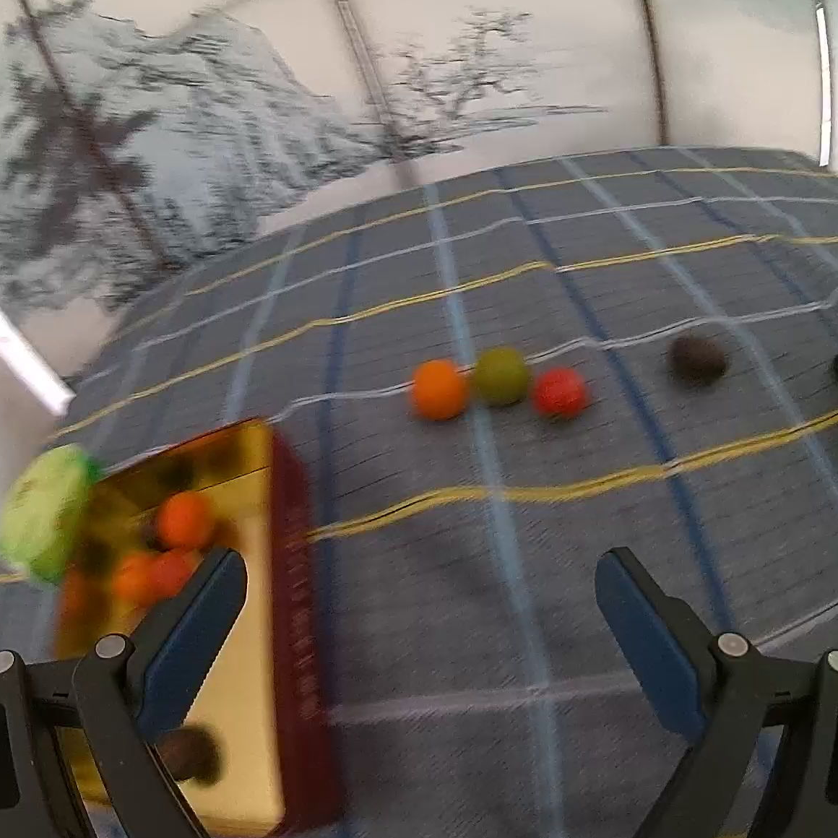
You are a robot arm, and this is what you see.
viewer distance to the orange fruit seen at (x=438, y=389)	27.1 cm
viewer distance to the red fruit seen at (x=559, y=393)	24.7 cm
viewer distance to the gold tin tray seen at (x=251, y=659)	21.3 cm
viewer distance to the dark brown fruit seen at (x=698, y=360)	23.2 cm
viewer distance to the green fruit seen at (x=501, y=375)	26.3 cm
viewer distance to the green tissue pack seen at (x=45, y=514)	28.3 cm
